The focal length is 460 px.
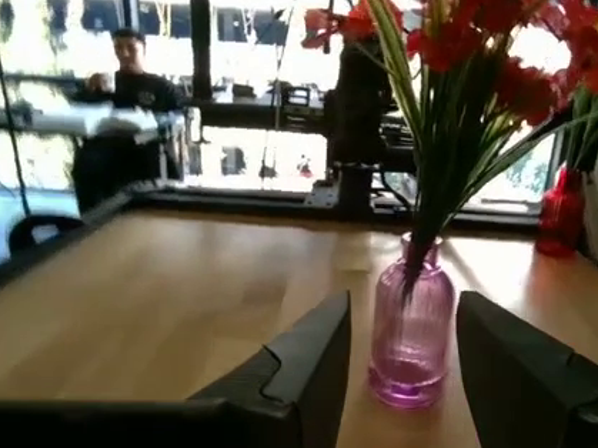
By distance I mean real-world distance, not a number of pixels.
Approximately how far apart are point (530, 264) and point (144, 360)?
1.725ft

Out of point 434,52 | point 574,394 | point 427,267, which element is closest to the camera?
point 574,394

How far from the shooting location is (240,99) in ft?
4.14

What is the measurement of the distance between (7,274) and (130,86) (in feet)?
7.87

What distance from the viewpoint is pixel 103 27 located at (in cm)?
318.2

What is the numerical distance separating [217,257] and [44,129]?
2204mm

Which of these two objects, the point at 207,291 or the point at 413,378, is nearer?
the point at 413,378

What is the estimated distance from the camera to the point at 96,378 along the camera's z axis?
40.0cm

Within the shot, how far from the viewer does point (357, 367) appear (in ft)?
1.36

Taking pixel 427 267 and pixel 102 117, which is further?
pixel 102 117

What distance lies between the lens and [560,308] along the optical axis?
1.694ft

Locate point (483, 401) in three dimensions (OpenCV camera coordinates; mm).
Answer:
(35, 34, 83)

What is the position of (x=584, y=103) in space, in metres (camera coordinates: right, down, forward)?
(0.390, -0.166, 0.584)

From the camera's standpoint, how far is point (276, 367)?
0.223 feet

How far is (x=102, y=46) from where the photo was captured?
3.23 meters

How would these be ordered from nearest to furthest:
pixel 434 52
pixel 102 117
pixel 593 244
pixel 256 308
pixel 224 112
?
pixel 434 52
pixel 256 308
pixel 593 244
pixel 224 112
pixel 102 117

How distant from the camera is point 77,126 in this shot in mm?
2449

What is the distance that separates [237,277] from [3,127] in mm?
2414

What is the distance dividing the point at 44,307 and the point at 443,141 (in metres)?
0.44

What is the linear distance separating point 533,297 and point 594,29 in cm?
39.4

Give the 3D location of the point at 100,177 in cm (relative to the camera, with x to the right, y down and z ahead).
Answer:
(-101.8, -24.1, 257.0)

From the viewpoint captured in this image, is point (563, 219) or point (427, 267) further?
point (563, 219)

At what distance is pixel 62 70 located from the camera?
3.24m
